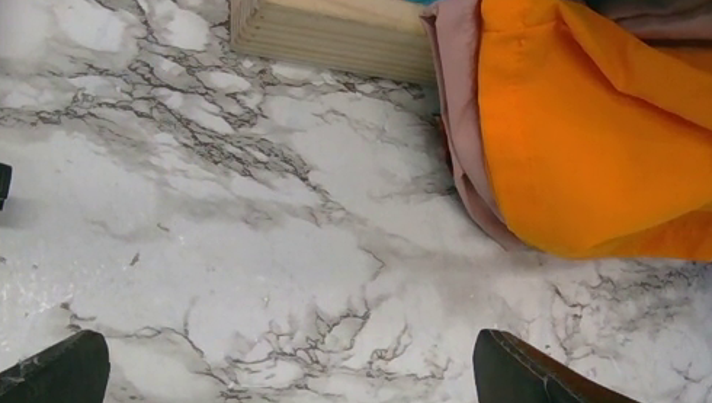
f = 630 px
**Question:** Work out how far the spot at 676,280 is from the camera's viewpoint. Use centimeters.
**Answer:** 43.7 centimeters

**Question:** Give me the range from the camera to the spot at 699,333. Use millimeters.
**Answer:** 436 millimeters

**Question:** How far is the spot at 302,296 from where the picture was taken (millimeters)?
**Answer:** 311 millimeters

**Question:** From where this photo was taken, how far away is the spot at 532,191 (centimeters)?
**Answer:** 32.1 centimeters

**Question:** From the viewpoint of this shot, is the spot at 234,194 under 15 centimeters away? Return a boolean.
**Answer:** false

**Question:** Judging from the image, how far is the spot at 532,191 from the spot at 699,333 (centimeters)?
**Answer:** 21.1 centimeters

